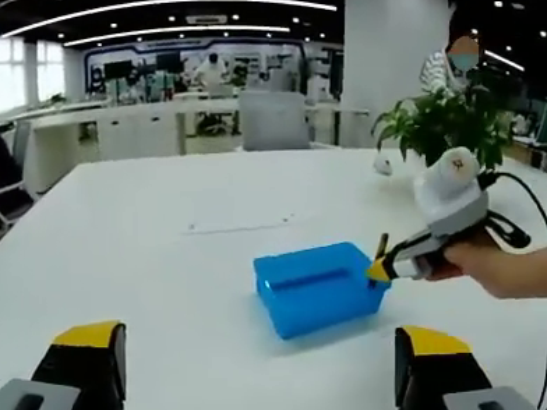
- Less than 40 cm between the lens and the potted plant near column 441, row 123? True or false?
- False.
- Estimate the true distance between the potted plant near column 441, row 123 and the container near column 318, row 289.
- 50.4 cm.
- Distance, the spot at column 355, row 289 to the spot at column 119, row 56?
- 573.1 cm.
